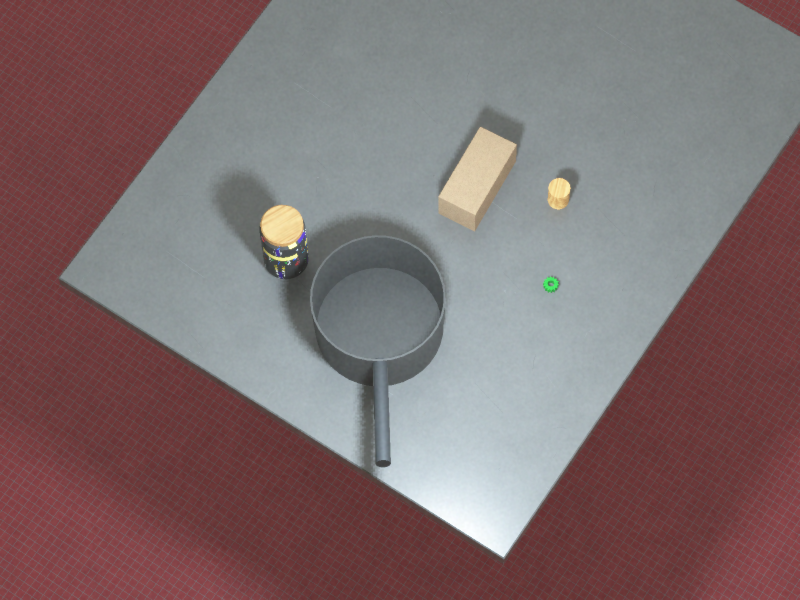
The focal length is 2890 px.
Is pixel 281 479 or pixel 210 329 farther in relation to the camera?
pixel 281 479

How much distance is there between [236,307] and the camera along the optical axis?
4380 mm

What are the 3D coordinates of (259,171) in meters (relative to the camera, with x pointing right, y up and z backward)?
(-0.217, 0.198, -4.465)

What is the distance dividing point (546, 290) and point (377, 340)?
268mm

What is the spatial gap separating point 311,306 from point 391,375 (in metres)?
0.159

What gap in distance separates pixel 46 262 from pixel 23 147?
0.235 metres

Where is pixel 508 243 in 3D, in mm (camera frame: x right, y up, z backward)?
(166, 86, -4414)

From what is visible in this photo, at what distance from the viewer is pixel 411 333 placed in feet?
14.293

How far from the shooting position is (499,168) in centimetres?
439.1

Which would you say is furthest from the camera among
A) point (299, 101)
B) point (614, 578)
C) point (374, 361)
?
point (614, 578)

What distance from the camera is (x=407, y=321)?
4364mm

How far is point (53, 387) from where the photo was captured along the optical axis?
513.0 centimetres

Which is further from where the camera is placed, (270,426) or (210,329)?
(270,426)

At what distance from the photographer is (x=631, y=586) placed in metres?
4.979

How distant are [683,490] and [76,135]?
1.289m

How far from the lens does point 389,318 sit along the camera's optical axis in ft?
14.324

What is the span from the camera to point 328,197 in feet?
14.589
